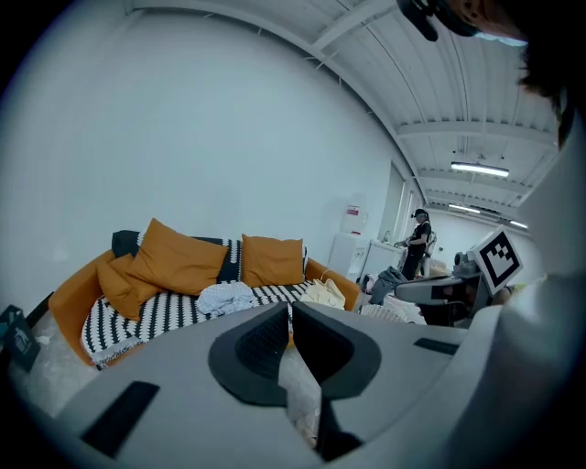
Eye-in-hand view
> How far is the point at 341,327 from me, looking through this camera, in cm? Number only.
6.1
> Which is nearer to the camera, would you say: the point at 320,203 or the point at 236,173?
point at 236,173
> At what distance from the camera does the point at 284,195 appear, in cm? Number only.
116.2
